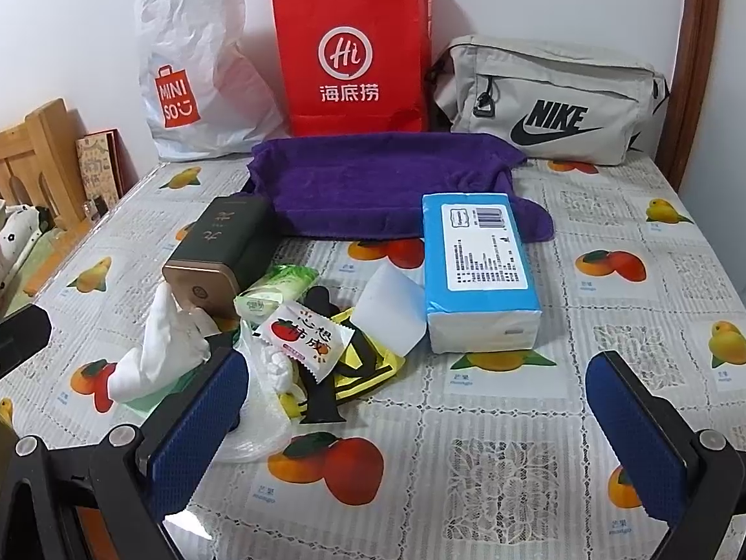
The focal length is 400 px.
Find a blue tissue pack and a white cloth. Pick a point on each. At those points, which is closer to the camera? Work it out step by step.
Blue tissue pack: at (479, 286), depth ≈ 30.3 cm
White cloth: at (174, 347), depth ≈ 27.2 cm
Depths: 27.2 < 30.3
Closer: white cloth
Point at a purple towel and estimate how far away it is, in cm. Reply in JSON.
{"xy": [328, 187], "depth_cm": 52.5}
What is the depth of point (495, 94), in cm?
55.8
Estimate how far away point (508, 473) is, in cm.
23.6
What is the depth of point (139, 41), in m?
0.471
